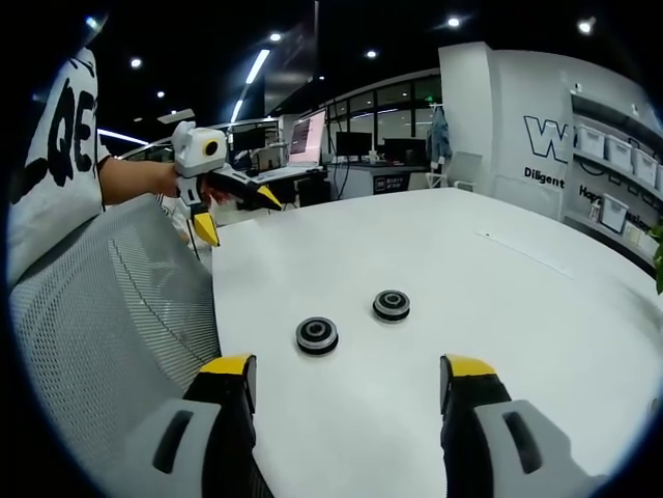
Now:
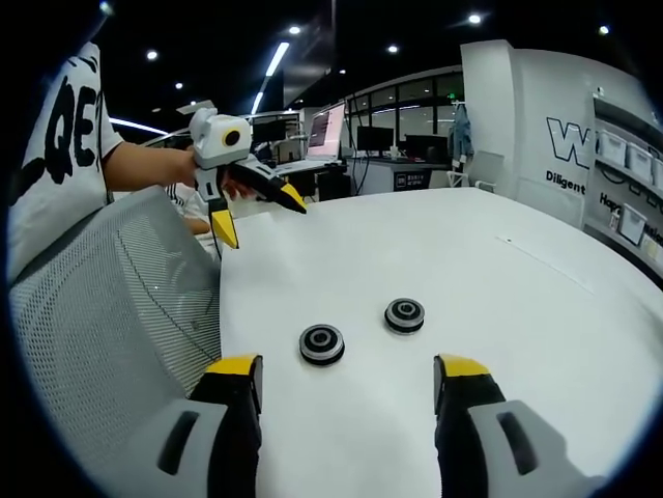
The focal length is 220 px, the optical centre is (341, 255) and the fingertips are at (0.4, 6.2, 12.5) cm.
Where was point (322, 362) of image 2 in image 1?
[318, 351]
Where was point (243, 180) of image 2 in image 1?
[221, 186]
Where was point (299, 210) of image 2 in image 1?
[275, 207]
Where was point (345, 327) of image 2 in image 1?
[337, 318]
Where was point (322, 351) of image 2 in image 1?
[318, 340]
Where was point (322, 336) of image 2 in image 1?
[317, 327]
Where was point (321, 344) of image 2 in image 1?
[316, 335]
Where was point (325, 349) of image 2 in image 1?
[321, 338]
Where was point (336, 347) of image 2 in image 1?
[330, 336]
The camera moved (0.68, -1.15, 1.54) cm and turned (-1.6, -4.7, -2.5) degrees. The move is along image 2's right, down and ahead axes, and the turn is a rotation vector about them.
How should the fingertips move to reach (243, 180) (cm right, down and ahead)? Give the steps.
Same point in image 1: (221, 186)
Lens distortion: too large to triangulate
Estimated depth ≈ 27.7 cm
Right of the camera ≈ -13.8 cm
Down from the camera ≈ -10.6 cm
From the fingertips = (right, down, depth) - fingertips = (-13.8, -10.6, 27.7) - (0.4, 6.2, 12.5) = (-14.2, -16.8, 15.2) cm
Between the fingers? no
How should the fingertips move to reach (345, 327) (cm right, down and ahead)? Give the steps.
Same point in image 1: (337, 318)
Lens distortion: small
With the camera's turn undone = (337, 318) rotated by (1.6, 4.7, 2.5) degrees = (352, 312)
Parallax in y = 312 - 327 = -15 px
Pixels from centre = 312 - 255 = 57 px
Depth = (focal length × move down - pixels from centre × move ahead) / parallax = (220 × (-1.15) - 57 × 1.54) / (-15) = (-253 - 87.78) / (-15) = -340.78 / (-15) = 22.7 cm
Right of the camera ≈ 0.5 cm
Down from the camera ≈ 7.7 cm
From the fingertips = (right, down, depth) - fingertips = (0.5, 7.7, 22.7) - (0.4, 6.2, 12.5) = (0.1, 1.5, 10.2) cm
Between the fingers? no
